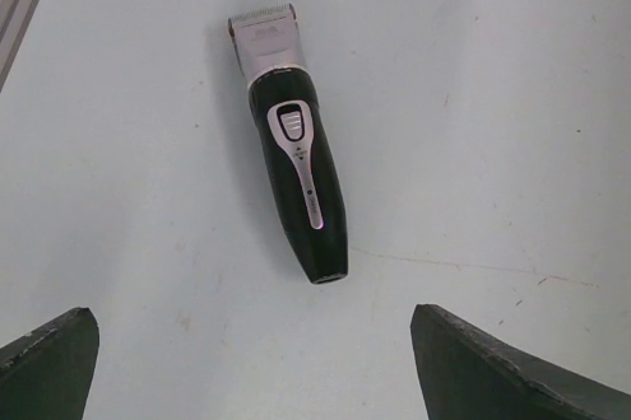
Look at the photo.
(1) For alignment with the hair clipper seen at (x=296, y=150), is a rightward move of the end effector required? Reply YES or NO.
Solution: YES.
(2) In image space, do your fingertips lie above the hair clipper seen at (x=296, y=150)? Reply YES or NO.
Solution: NO.
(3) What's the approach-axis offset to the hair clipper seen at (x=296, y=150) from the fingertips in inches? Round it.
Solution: About 6 in.
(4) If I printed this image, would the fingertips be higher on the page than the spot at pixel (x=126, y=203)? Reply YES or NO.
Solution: NO.
